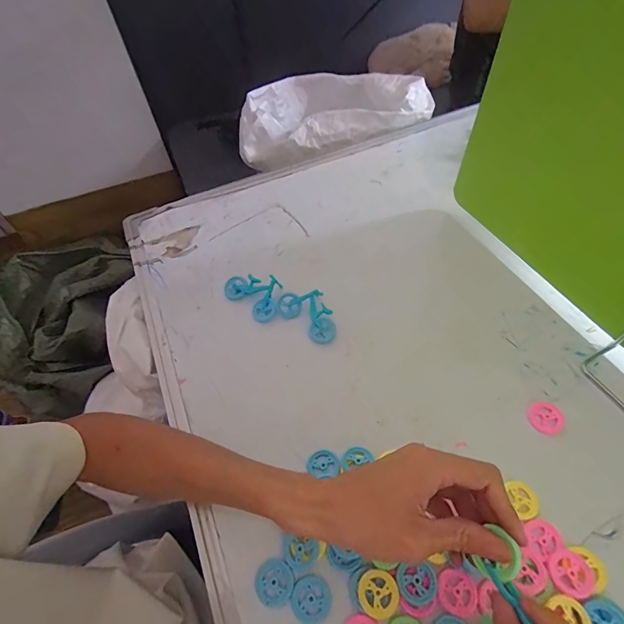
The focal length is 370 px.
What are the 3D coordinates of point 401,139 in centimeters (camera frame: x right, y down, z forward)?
(15.0, -29.2, 63.1)

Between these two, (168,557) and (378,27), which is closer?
(168,557)

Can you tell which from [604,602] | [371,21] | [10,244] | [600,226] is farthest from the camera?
[10,244]

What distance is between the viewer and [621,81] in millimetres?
353

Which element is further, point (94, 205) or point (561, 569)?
point (94, 205)

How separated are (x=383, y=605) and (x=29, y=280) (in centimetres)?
113.1

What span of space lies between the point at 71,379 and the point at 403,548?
0.809m

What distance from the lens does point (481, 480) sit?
231 mm

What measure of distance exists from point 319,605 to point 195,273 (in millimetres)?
379

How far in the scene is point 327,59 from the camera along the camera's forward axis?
1027 mm

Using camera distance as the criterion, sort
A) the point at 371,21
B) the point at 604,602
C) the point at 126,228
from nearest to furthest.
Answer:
the point at 604,602, the point at 126,228, the point at 371,21

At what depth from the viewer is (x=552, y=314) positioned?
0.420 m

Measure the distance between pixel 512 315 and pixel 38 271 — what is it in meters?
1.127

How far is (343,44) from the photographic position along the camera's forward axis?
1011 millimetres

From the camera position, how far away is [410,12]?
1095 mm

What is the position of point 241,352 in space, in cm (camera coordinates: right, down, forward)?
(-7.9, 4.4, 41.3)

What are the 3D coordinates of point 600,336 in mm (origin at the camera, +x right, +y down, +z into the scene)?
(312, 26, 403)

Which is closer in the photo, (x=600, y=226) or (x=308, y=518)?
(x=308, y=518)

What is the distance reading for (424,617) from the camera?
0.900 feet

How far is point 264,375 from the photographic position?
410 mm

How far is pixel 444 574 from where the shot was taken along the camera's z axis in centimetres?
28.9

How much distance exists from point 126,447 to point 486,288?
1.363ft

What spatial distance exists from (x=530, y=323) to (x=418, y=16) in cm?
114.5
